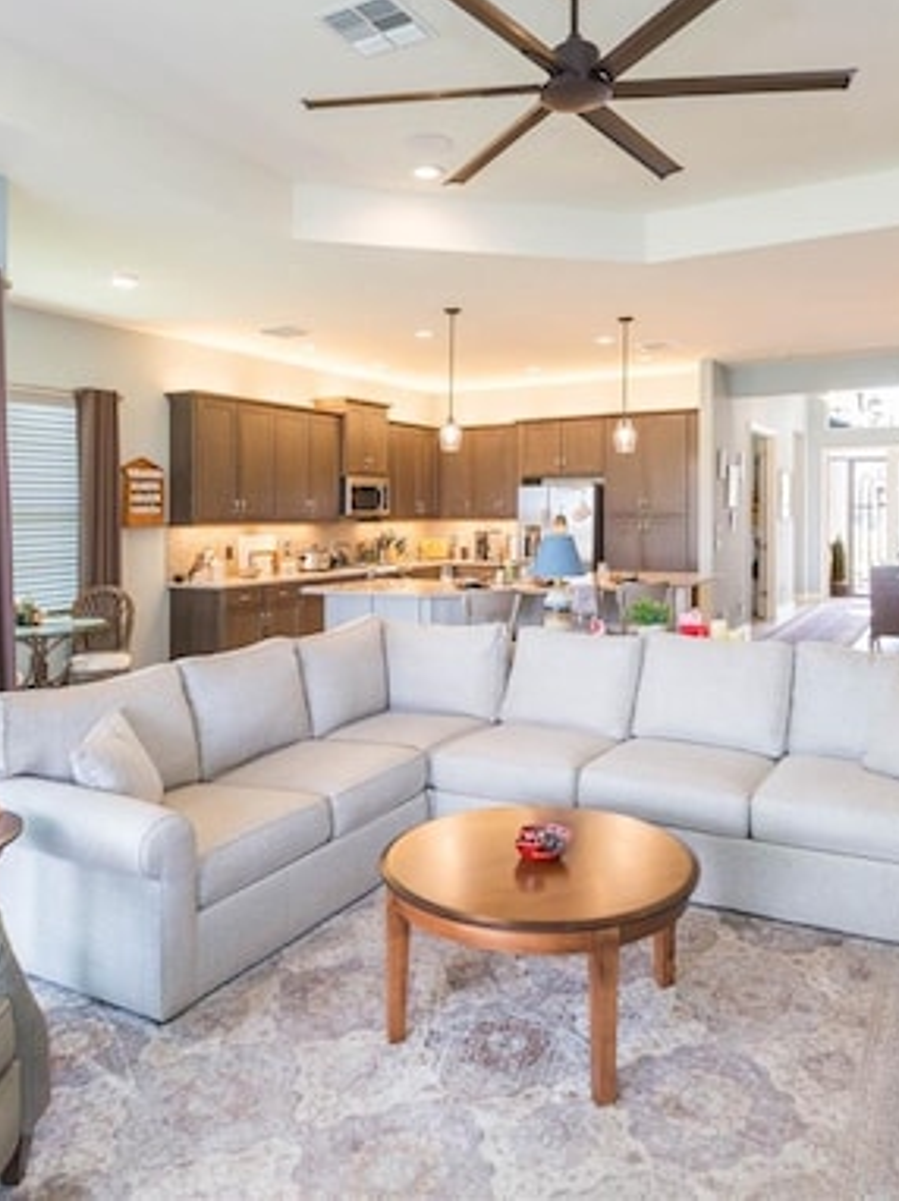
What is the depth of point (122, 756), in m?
2.805
